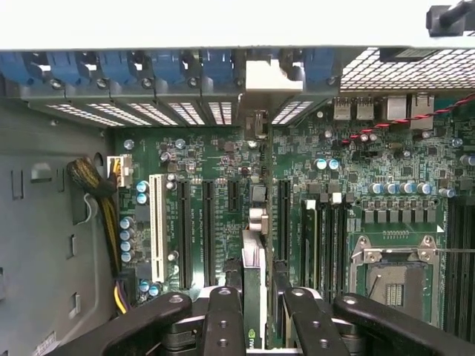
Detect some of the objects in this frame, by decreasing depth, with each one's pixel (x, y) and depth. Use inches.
- black memory slot: [184, 215], 9.4 in
- blue silver capacitor: [154, 291], 9.4 in
- black memory slot: [208, 206], 9.4 in
- blue silver capacitor: [144, 286], 9.4 in
- green motherboard: [368, 215], 9.3 in
- blue silver capacitor: [126, 257], 9.3 in
- black memory slot: [283, 185], 9.2 in
- blue silver capacitor: [125, 246], 9.2 in
- blue silver capacitor: [333, 164], 9.2 in
- blue silver capacitor: [127, 222], 9.2 in
- blue silver capacitor: [142, 198], 9.2 in
- blue silver capacitor: [142, 186], 9.2 in
- white PCI slot: [159, 253], 9.1 in
- black yellow cable bundle: [82, 171], 6.8 in
- blue plastic clip: [217, 64], 4.6 in
- blue plastic clip: [168, 66], 4.6 in
- blue plastic clip: [119, 67], 4.6 in
- blue plastic clip: [318, 62], 4.6 in
- blue plastic clip: [67, 67], 4.6 in
- blue plastic clip: [17, 67], 4.5 in

